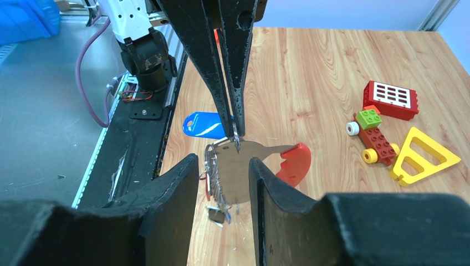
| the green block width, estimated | 0.038 m |
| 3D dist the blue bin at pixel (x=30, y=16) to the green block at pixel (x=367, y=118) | 0.858 m |
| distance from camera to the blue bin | 0.624 m |
